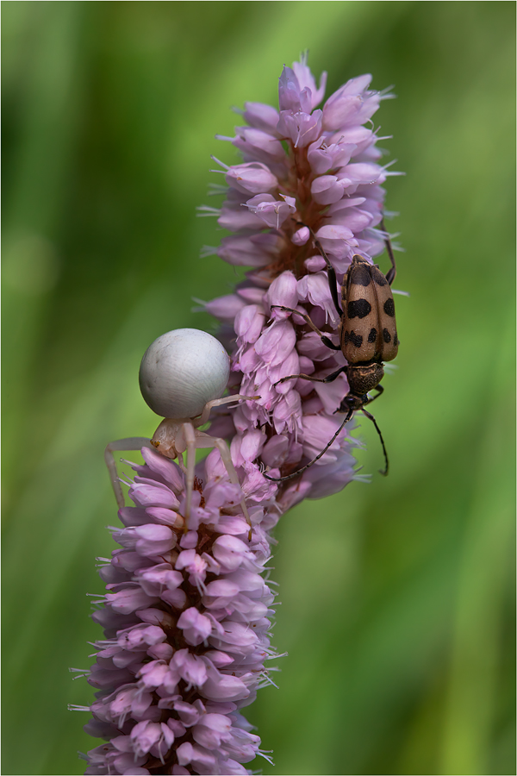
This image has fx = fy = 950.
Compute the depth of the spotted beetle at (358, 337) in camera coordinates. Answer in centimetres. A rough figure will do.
Approximately 6 cm
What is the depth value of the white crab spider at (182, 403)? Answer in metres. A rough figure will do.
Approximately 0.06 m
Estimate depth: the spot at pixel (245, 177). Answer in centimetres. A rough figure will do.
Approximately 6 cm
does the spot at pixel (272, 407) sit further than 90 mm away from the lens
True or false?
False
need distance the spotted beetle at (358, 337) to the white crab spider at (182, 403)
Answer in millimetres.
Approximately 13 mm
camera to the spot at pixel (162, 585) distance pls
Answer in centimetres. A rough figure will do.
Approximately 6 cm
